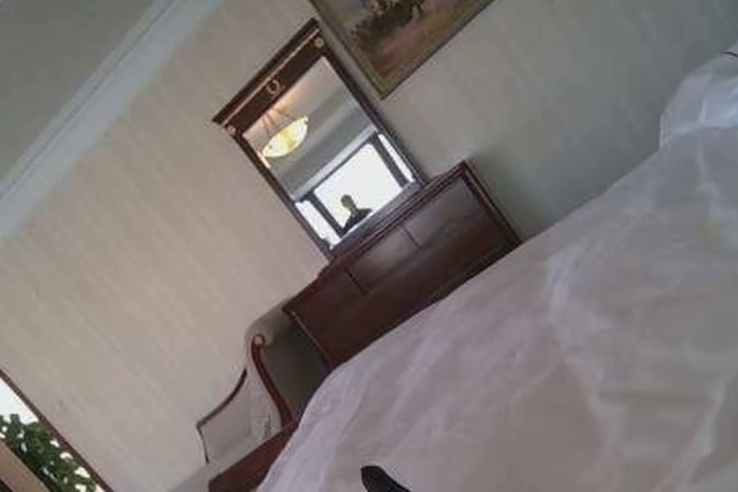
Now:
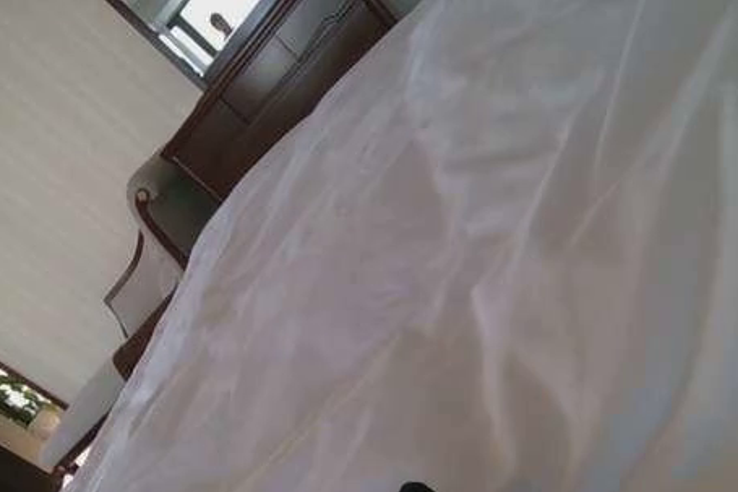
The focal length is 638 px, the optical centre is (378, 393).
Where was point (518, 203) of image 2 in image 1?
[674, 443]
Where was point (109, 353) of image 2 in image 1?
[188, 474]
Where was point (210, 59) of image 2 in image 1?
[337, 235]
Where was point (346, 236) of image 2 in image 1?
[499, 432]
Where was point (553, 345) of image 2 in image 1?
out of view
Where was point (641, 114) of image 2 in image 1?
out of view
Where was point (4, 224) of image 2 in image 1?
[128, 343]
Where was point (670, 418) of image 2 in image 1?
out of view
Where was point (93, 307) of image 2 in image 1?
[184, 429]
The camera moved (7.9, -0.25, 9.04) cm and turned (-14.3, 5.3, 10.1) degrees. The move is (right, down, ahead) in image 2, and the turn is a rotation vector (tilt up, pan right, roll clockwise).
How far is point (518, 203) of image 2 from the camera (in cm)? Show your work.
In image 1: (674, 443)
Lens distortion: small
With the camera's turn undone = (674, 443) rotated by (14.3, -5.3, -10.1) degrees = (601, 237)
Disparity in x = 601 − 518 = 83 px
Pixels from centre = 601 − 378 = 223 px
Depth = (focal length × move right − pixels from centre × move ahead) ÷ disparity = (638 × 7.9 − 223 × 9.04) ÷ 83 = (5040.2 − 2015.92) ÷ 83 = 3024.28 ÷ 83 = 36.4 cm
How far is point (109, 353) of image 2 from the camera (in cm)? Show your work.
In image 1: (188, 474)
Lens distortion: small
With the camera's turn undone = (188, 474) rotated by (14.3, -5.3, -10.1) degrees = (127, 353)
Disparity in x = 127 − 109 = 18 px
Pixels from centre = 127 − 378 = -251 px
Depth = (focal length × move right − pixels from centre × move ahead) ÷ disparity = (638 × 7.9 − (-251) × 9.04) ÷ 18 = (5040.2 − (-2269.04)) ÷ 18 = 7309.24 ÷ 18 = 406.1 cm
